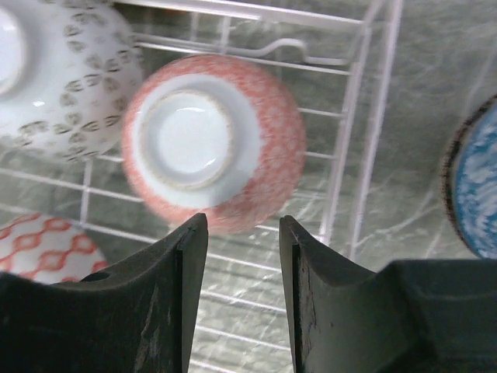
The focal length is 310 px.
Operator: For a grab at the centre of this view, which way would the grab be too far relative to the blue-patterned bowl at x=463, y=158, right or left?
Robot: Left.
Operator: If the camera wanted to lean toward the leaf-patterned bowl at x=71, y=71, which way would it lean, left or right?
Robot: Left.
